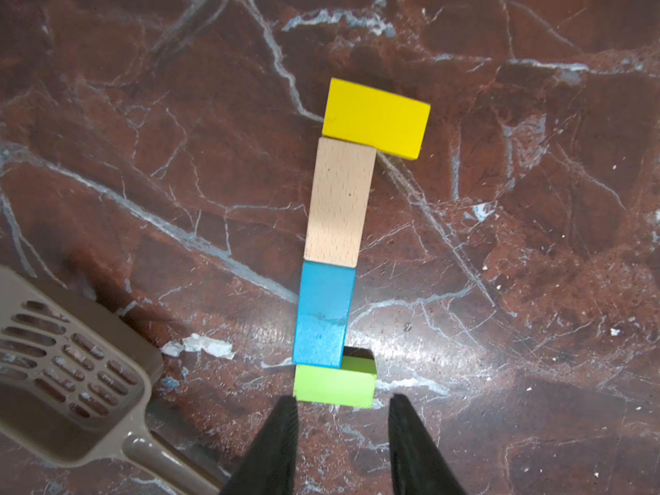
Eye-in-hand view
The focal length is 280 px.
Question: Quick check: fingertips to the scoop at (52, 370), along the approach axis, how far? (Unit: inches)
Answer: 2.5 in

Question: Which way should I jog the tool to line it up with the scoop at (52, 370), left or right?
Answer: left

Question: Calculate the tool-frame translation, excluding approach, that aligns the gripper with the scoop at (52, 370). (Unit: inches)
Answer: left 7.2 in, then down 2.2 in

